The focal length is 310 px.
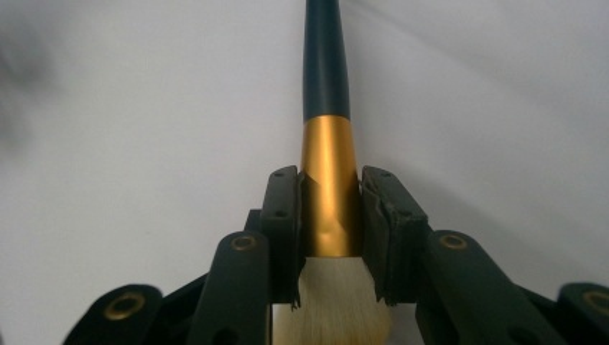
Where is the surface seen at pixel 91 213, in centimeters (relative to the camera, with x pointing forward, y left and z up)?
(18.0, 12.4, -2.4)

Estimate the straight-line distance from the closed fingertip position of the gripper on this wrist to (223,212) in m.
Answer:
0.060

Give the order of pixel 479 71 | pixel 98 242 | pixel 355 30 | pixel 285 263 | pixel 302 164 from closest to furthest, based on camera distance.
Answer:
pixel 285 263 < pixel 302 164 < pixel 479 71 < pixel 355 30 < pixel 98 242

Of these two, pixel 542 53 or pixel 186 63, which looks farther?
pixel 186 63

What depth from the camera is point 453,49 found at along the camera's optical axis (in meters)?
0.128

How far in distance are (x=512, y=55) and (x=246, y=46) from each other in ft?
0.405

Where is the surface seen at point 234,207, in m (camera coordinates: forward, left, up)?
(0.147, 0.032, -0.017)

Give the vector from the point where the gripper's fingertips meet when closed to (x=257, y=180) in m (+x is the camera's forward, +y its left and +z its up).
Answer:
(0.033, 0.030, 0.003)

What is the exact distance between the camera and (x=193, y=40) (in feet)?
0.604

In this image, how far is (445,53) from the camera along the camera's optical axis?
128 millimetres

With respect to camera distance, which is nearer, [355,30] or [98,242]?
[355,30]

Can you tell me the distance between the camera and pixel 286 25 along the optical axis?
6.37 inches

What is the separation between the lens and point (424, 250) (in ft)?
0.224

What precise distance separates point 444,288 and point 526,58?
0.105m

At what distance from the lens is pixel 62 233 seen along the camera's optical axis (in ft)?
0.606

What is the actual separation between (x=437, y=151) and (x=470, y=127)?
0.015 meters

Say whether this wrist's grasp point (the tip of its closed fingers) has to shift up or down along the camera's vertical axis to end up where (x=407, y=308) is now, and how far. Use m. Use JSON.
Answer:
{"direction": "down", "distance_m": 0.033}

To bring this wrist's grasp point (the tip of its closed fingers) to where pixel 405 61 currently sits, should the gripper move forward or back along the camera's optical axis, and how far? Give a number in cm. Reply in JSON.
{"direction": "forward", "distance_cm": 2.1}

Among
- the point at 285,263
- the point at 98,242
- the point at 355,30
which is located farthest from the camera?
the point at 98,242

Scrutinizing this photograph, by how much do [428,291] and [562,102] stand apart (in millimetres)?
93

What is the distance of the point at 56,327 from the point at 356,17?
0.738ft

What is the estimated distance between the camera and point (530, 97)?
0.113 meters

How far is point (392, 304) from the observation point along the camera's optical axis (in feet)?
0.241

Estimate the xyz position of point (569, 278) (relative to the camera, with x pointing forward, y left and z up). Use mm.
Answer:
(97, -83, -33)

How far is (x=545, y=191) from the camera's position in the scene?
4.12 inches

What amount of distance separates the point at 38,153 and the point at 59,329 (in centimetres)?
11.9
